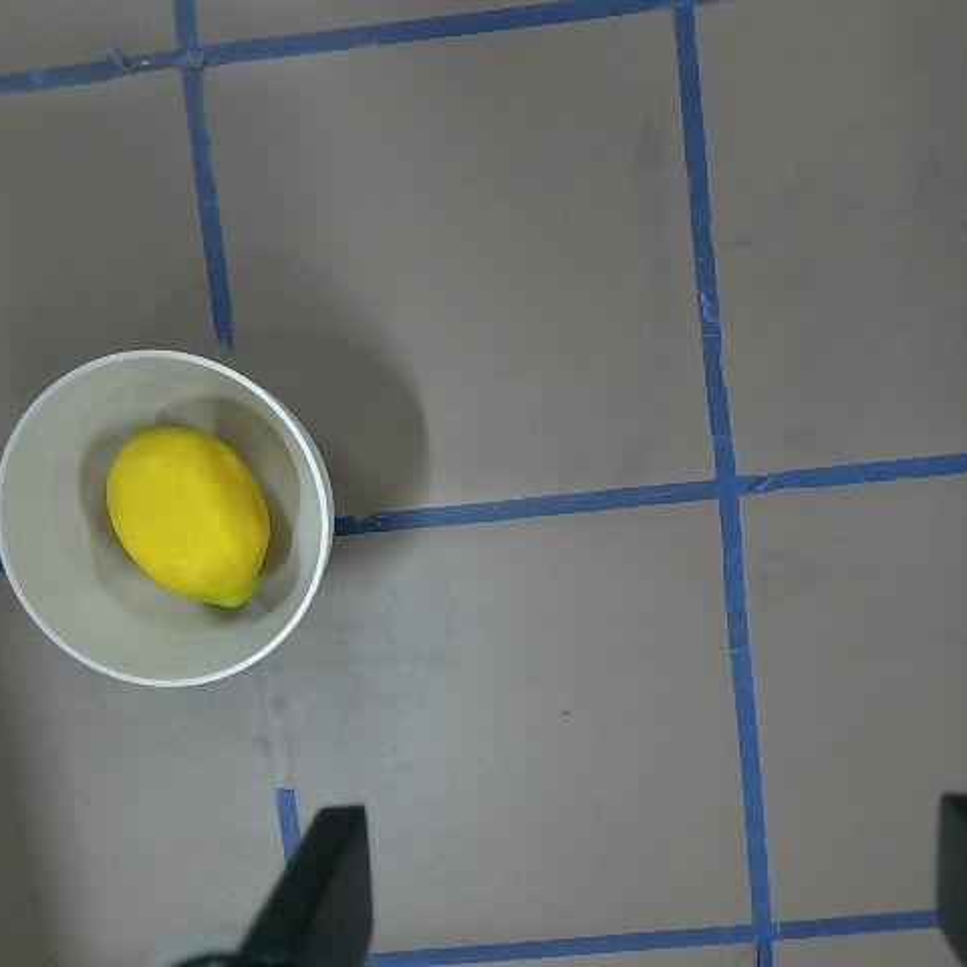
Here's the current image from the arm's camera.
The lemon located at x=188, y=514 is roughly 7.7 cm across.
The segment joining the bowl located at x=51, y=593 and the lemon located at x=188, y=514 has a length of 7.4 cm.
